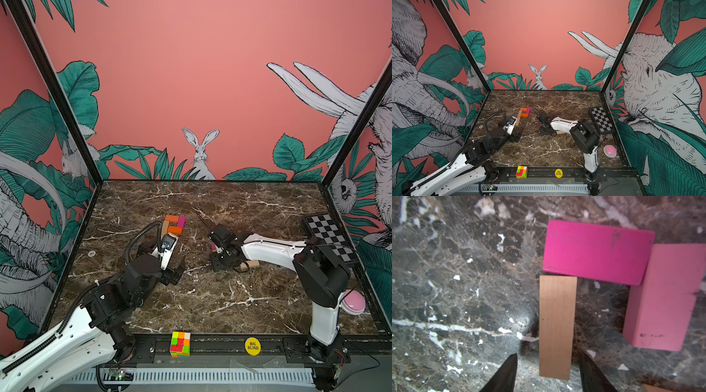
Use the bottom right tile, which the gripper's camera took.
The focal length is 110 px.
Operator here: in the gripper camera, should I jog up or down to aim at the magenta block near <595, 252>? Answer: Up
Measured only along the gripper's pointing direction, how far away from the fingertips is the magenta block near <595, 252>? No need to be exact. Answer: 7 mm
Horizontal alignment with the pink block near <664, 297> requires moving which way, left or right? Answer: Right
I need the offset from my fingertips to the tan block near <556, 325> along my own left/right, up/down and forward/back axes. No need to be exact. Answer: Right by 6 mm, up by 36 mm, back by 1 mm
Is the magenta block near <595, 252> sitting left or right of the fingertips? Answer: Right
